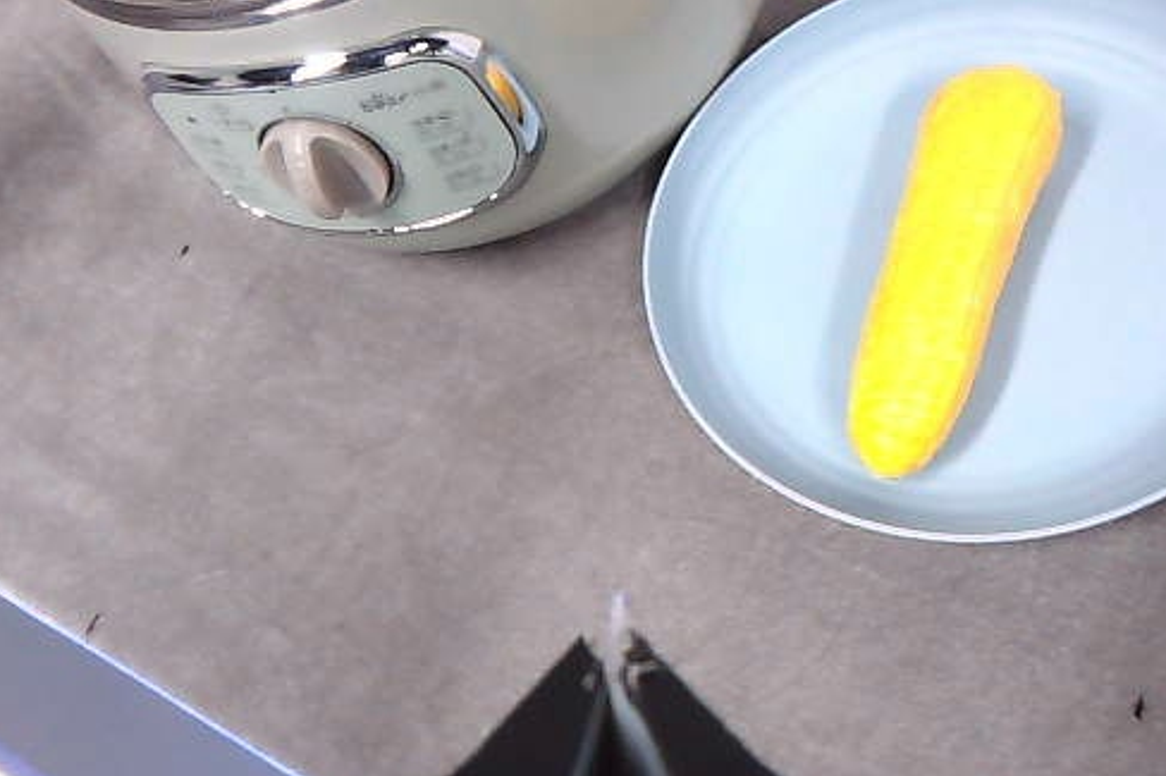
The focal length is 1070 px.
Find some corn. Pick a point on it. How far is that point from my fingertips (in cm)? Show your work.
Where the fingertips would meet: at (610, 660), depth: about 13.4 cm
Corn: at (987, 144), depth: about 32.0 cm
Forward = object depth - fingertip depth = 32.0 - 13.4 = 18.6 cm
Right of the fingertips: about 11.1 cm
Down from the fingertips: about -11.7 cm
Distance = sqrt(forward^2 + right^2 + down^2) = sqrt(18.6^2 + 11.1^2 + (-11.7)^2) = 24.6 cm
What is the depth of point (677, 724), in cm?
10.4
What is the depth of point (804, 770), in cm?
30.8
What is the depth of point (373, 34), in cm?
29.7
